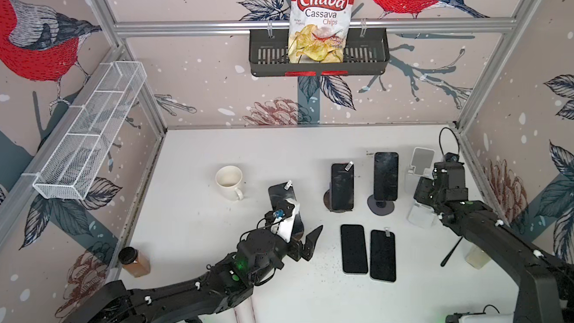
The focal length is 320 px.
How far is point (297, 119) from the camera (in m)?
1.263
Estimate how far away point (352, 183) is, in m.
0.951
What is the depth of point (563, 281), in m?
0.462
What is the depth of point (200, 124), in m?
1.263
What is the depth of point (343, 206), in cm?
95.8
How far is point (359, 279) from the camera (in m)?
0.860
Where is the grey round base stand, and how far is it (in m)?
(382, 207), 1.004 m
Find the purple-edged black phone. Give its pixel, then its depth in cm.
(342, 181), 95.7 cm
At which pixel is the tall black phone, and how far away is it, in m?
(386, 181), 0.943 m
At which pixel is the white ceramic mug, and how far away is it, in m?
(229, 178), 1.002 m
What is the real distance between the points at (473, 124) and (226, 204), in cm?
97.4
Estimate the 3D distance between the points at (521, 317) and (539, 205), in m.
0.556
